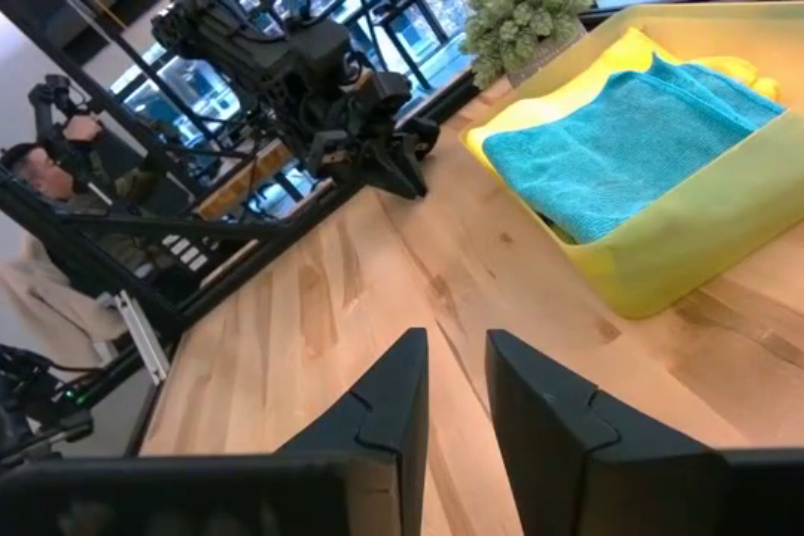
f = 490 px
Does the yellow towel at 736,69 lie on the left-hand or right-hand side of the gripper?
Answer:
right
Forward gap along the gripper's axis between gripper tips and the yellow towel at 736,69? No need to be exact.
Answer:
25 cm
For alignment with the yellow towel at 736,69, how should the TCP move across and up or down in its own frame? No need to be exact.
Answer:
right: 20 cm, up: 7 cm
